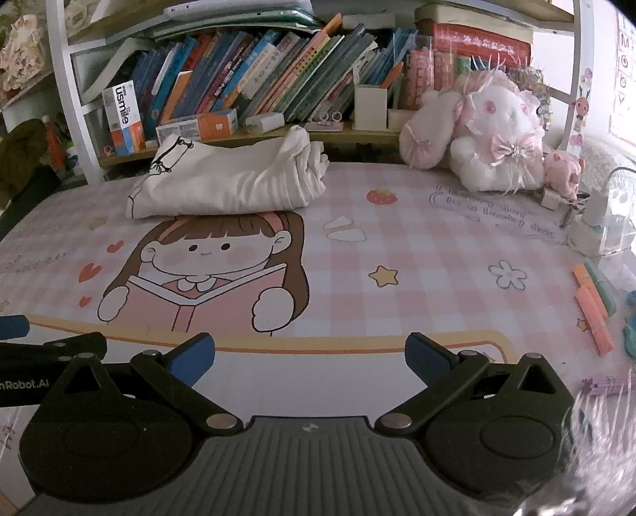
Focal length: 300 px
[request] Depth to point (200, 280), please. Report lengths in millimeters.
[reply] 256mm
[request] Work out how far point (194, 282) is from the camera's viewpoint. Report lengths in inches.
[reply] 10.1in
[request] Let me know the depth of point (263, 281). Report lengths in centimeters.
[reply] 25.1cm
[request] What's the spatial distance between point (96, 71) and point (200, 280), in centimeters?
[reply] 60.9cm
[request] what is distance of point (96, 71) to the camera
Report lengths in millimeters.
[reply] 426mm
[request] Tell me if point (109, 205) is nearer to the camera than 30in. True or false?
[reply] True
